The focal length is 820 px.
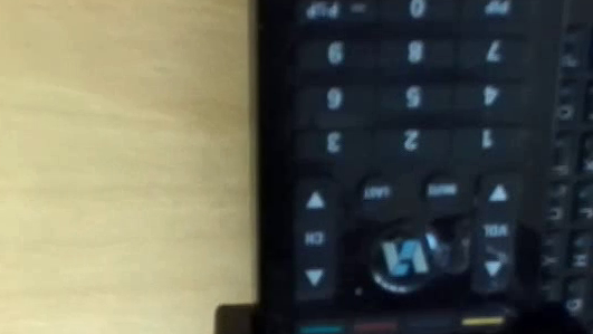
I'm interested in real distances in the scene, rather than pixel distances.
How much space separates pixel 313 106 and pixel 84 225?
62 mm

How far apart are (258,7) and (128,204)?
0.058 m

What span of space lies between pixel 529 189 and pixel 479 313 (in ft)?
0.082

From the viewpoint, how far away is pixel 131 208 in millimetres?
177

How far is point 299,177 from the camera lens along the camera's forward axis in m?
0.148

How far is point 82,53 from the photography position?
17.1cm

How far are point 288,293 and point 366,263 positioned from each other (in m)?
0.016

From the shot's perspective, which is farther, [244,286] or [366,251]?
[244,286]

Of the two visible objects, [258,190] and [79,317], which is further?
[79,317]

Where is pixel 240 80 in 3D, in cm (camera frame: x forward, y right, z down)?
(17.5, -1.2, -1.8)

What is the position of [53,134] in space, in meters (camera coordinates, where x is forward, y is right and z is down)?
(0.173, -0.052, -0.007)

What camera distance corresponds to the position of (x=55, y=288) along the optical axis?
0.179 meters

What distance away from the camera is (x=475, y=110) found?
0.151 metres

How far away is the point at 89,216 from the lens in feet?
0.581

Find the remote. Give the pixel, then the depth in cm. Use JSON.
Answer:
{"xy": [484, 112], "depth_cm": 15.1}

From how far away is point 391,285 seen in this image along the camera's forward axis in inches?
6.05

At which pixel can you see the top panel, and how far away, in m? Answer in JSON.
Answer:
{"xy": [411, 145], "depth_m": 0.150}

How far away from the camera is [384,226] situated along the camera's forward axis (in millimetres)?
152
